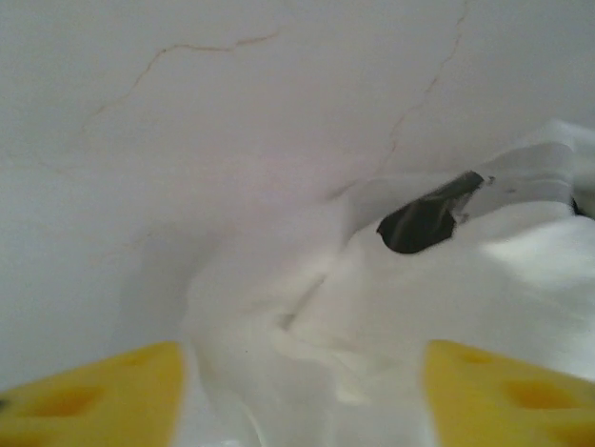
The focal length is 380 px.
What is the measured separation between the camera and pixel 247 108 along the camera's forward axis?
0.734ft

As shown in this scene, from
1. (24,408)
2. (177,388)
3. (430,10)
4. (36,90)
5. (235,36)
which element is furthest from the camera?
(430,10)

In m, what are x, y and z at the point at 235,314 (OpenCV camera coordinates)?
(-0.035, 0.052, 0.214)

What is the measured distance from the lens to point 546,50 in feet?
1.015

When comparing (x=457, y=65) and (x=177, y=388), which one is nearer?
(x=177, y=388)

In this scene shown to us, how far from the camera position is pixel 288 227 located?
228 millimetres

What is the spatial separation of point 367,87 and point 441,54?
7.0 cm

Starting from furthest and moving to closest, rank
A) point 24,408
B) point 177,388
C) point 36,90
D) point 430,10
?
point 430,10 → point 36,90 → point 177,388 → point 24,408

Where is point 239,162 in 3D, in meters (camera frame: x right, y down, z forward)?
(-0.034, -0.036, 0.220)

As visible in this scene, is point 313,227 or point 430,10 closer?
point 313,227

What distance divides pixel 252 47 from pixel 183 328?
17.0 centimetres

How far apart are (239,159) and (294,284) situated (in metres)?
0.081

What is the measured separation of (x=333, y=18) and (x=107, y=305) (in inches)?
8.76

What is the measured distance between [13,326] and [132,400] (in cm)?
15.7

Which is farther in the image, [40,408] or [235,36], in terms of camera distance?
[235,36]

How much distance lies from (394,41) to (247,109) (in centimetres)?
12.0

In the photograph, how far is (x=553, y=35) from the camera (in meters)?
0.313

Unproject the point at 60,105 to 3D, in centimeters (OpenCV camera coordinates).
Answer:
(-12.3, -6.1, 19.2)

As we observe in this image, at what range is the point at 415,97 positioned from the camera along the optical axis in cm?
26.4

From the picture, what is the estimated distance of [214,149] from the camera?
8.50 inches

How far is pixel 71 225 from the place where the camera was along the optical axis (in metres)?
0.191

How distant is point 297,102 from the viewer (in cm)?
23.4

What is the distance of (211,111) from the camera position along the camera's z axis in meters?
0.216
